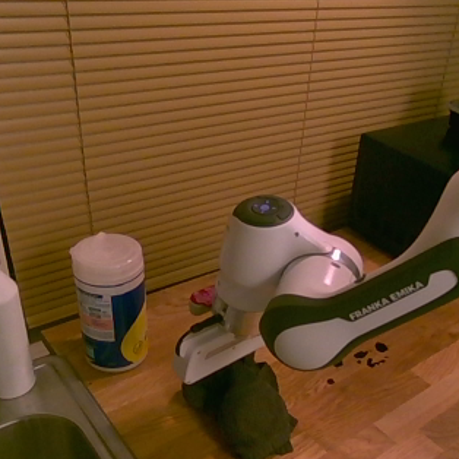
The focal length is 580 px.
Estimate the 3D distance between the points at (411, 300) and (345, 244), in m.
0.15
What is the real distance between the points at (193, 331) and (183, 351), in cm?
3.5
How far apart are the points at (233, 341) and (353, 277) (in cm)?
20.4
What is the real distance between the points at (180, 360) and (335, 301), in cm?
26.4
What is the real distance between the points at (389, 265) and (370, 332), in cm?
7.5
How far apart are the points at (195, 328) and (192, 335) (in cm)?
1.2
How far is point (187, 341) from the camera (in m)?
0.74
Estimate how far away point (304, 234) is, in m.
0.68
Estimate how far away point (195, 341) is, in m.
0.75
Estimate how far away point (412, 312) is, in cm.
58.5
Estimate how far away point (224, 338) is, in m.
0.77
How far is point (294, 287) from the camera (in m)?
0.64
